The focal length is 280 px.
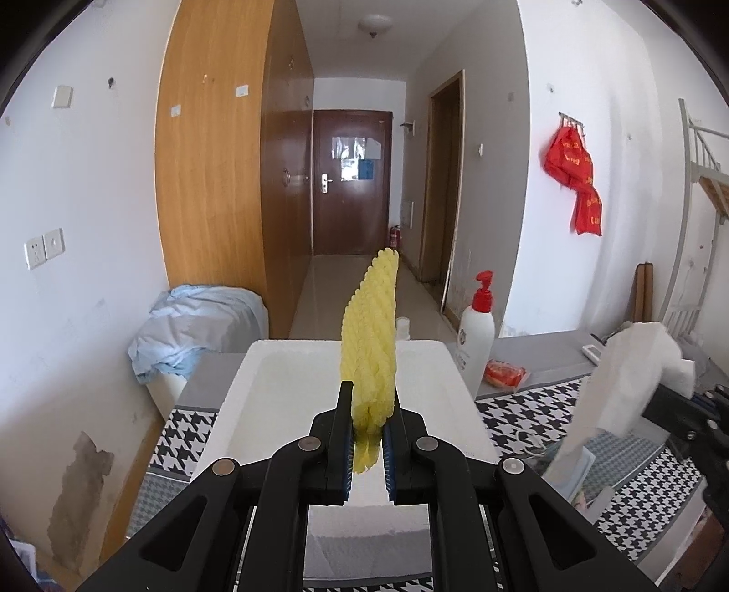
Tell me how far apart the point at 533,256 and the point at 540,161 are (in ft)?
1.662

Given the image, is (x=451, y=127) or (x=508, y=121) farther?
(x=451, y=127)

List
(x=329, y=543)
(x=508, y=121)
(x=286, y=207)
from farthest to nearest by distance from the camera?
1. (x=286, y=207)
2. (x=508, y=121)
3. (x=329, y=543)

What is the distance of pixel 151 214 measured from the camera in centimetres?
100.1

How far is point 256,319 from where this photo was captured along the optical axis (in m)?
1.243

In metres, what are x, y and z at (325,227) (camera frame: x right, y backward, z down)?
(-0.554, -3.596, -1.198)

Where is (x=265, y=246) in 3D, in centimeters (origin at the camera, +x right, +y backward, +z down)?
(-49.1, -127.1, -34.2)

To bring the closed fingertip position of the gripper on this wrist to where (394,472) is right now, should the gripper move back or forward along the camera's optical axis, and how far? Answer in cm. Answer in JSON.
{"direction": "back", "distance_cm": 6.1}

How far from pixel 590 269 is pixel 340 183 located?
9.942 feet

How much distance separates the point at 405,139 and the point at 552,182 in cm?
256.5

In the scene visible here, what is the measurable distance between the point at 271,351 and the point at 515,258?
1.387 meters

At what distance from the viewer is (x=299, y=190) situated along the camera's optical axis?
2367 mm

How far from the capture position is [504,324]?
1445 mm

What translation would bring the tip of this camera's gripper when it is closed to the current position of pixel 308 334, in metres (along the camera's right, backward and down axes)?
(-0.407, -1.819, 0.091)

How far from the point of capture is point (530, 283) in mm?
1339

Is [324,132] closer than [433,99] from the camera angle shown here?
No

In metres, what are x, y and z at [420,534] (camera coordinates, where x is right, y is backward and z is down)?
(0.026, -0.103, 0.105)

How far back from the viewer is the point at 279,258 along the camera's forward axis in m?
1.612

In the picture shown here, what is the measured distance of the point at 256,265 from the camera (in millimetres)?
1268

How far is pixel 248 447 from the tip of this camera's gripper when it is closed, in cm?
9.5

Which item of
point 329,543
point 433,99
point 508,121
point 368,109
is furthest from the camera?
point 368,109

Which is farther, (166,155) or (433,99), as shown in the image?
(433,99)

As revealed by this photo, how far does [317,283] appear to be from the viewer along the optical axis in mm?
2828

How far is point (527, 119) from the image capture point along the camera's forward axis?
0.946m

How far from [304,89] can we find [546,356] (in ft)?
9.552

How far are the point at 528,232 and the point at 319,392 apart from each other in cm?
138.1

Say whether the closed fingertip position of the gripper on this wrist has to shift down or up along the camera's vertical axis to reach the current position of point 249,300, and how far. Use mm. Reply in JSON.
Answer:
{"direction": "up", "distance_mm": 111}
